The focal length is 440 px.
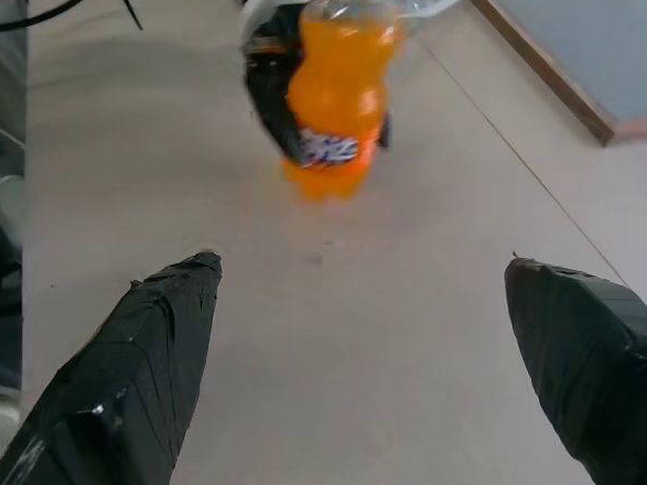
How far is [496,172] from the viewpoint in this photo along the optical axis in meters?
0.352

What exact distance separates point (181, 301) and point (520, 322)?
70mm

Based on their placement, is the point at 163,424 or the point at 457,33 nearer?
the point at 163,424

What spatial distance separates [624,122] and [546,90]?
77mm

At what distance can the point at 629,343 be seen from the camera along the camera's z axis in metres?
0.063

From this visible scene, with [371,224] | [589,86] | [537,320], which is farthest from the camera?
[589,86]

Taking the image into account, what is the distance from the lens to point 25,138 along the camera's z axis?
1.054ft

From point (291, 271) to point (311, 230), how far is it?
34mm

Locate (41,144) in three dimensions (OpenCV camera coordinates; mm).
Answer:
(-209, -72, 317)

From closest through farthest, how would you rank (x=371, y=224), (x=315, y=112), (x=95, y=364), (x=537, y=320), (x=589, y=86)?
(x=95, y=364) → (x=537, y=320) → (x=315, y=112) → (x=371, y=224) → (x=589, y=86)

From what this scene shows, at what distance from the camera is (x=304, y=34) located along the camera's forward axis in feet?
0.647

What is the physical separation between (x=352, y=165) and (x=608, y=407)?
193 mm

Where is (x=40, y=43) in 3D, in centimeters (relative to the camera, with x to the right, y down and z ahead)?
(-25.2, -17.7, 37.8)

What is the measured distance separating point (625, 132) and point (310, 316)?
0.328 meters

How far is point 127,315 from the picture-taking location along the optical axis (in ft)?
0.226

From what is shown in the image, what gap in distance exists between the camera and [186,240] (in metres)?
0.277

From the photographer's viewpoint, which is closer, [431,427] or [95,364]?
[95,364]

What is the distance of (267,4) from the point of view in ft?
0.715

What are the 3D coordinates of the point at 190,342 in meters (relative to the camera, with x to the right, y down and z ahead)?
(-0.025, 0.019, 0.082)

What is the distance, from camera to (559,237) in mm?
316

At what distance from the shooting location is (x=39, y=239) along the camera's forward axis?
0.271 meters

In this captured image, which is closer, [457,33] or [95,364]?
[95,364]

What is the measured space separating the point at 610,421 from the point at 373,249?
0.224 m
